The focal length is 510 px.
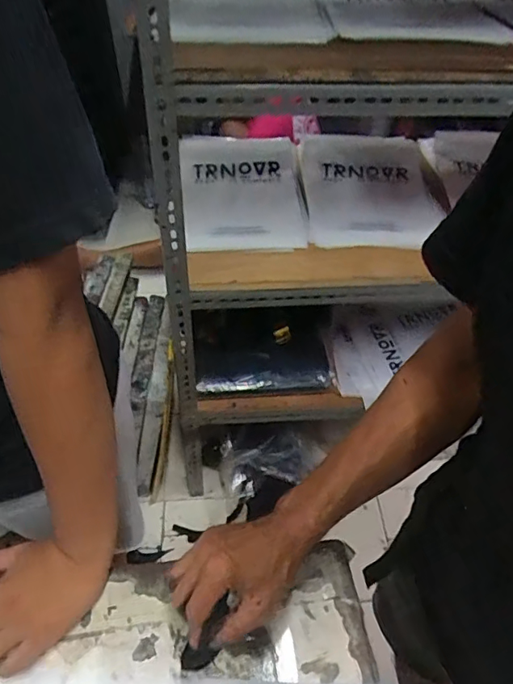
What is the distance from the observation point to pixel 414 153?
110.9 centimetres

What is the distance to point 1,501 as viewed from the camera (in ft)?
1.93

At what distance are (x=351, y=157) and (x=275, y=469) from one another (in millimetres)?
811

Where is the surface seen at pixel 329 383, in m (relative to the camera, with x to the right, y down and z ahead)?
(0.168, 0.097, 1.165)

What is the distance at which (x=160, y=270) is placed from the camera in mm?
1983

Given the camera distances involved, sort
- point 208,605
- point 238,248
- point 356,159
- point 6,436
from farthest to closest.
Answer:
point 356,159
point 238,248
point 6,436
point 208,605

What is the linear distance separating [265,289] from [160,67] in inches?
15.11

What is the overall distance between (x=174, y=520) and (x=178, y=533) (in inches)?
1.61

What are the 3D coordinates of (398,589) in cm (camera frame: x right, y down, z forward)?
(16.8, 29.2, 58.9)

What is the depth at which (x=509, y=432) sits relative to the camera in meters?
0.39

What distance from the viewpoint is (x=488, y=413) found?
1.292ft

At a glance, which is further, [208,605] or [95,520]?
[95,520]

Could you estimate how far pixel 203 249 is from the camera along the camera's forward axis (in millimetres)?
932

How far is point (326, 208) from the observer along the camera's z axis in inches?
41.04

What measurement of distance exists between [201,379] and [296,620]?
0.69m

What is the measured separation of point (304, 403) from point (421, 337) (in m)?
0.38

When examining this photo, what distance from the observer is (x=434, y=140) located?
3.737 ft

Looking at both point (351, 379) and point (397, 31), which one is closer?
point (397, 31)

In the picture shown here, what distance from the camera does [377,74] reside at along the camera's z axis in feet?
2.15

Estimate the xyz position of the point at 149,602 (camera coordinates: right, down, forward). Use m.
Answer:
(-0.107, 0.261, 0.502)

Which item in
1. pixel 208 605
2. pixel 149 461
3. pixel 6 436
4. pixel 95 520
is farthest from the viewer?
pixel 149 461

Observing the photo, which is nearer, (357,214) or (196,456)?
(357,214)

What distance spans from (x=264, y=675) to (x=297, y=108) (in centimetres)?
64.1
